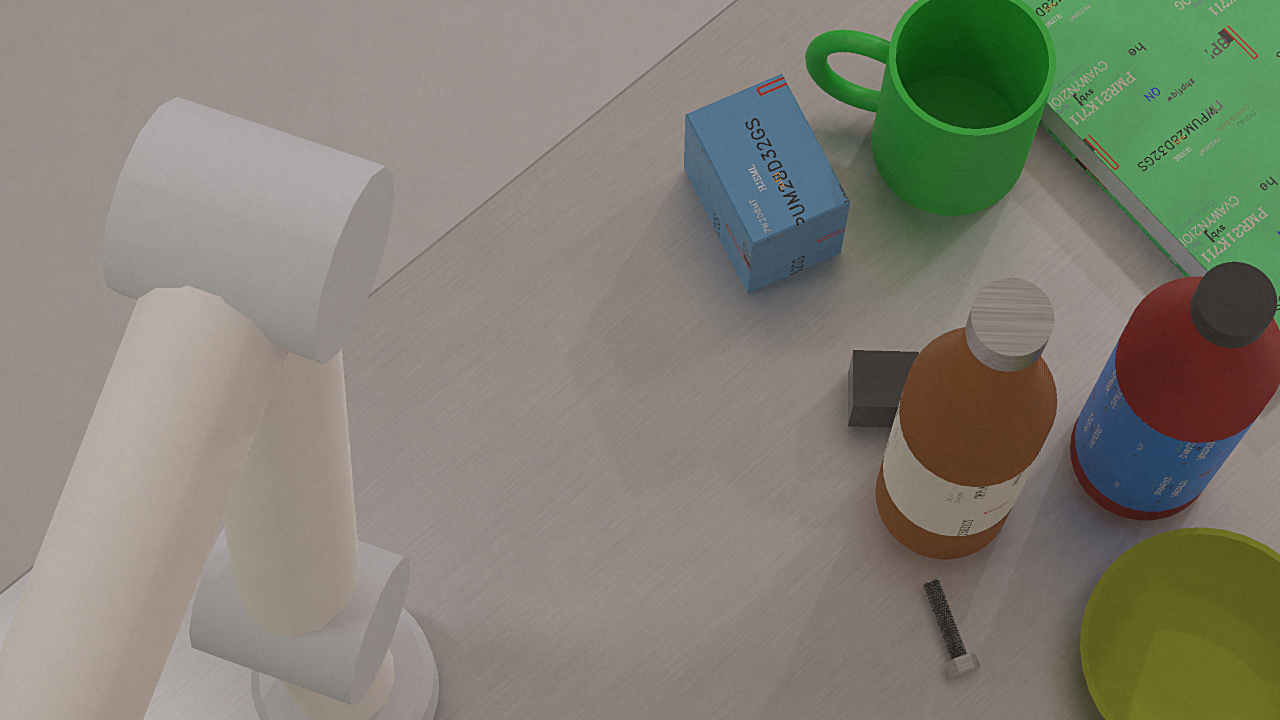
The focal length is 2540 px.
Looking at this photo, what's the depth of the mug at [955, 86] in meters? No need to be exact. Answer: Its depth is about 1.19 meters.
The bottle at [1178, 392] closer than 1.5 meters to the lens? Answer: Yes
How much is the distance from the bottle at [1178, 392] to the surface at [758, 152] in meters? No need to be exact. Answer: About 0.23 meters.
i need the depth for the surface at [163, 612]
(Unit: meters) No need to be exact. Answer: It's roughly 0.71 meters from the lens.
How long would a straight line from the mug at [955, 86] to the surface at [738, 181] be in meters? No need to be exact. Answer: Approximately 0.14 meters.
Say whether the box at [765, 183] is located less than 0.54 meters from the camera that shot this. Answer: No
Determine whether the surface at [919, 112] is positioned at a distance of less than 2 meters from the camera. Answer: Yes
